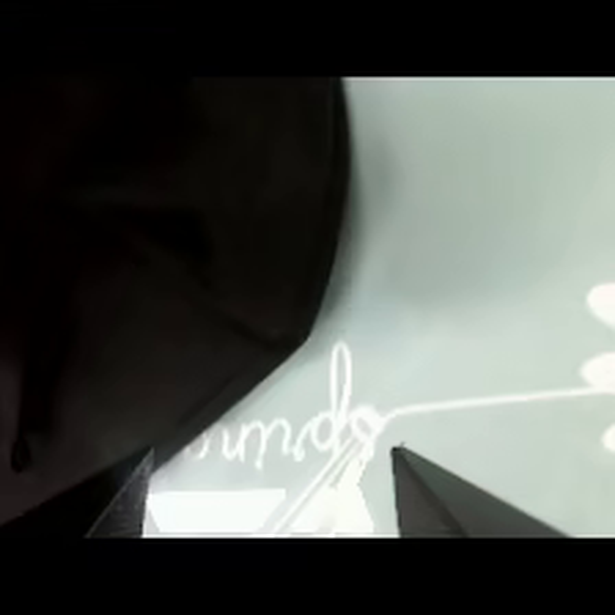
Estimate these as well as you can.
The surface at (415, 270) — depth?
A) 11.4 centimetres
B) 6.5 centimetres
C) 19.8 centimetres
C)
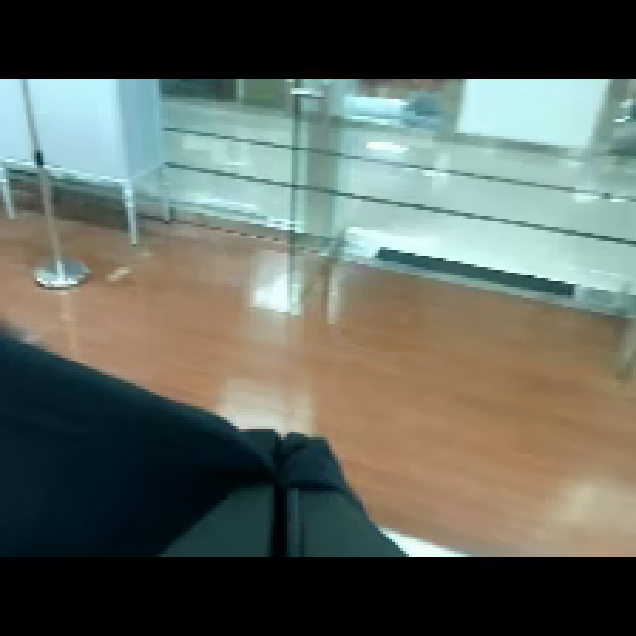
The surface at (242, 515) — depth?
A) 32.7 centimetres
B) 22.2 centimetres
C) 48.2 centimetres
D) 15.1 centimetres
D)
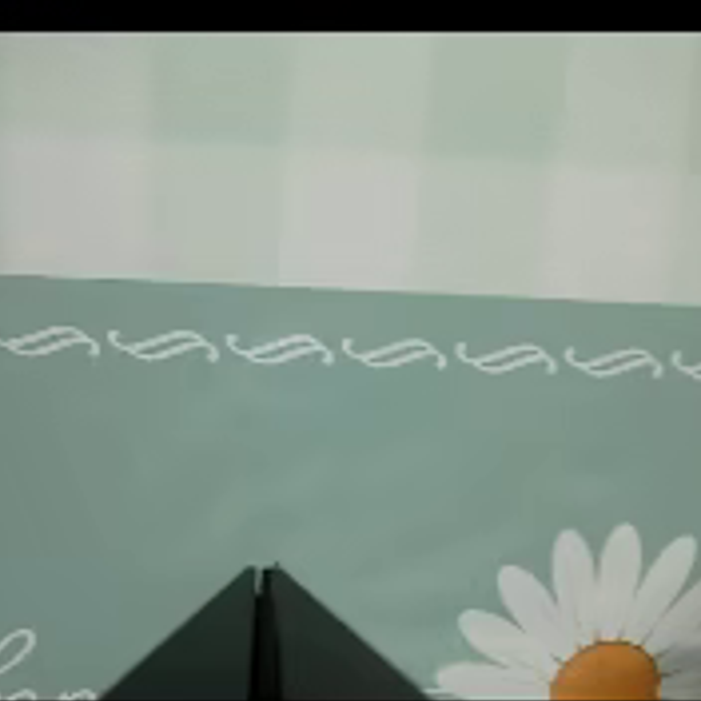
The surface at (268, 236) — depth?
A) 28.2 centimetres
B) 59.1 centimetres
A)
